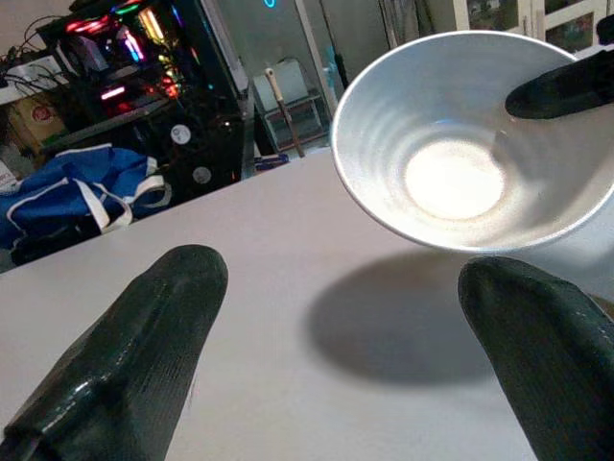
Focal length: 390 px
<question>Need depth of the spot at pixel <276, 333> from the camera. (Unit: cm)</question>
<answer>Approximately 32.3 cm.</answer>
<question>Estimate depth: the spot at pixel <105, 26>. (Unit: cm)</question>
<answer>106.2 cm, roughly.</answer>
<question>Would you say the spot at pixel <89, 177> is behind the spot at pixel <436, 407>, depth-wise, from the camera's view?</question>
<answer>yes</answer>
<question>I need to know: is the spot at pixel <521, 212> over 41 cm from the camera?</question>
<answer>no</answer>
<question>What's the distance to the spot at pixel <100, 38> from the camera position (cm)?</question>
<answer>108.1 cm, roughly.</answer>
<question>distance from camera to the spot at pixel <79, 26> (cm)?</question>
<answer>Its depth is about 106.8 cm.</answer>
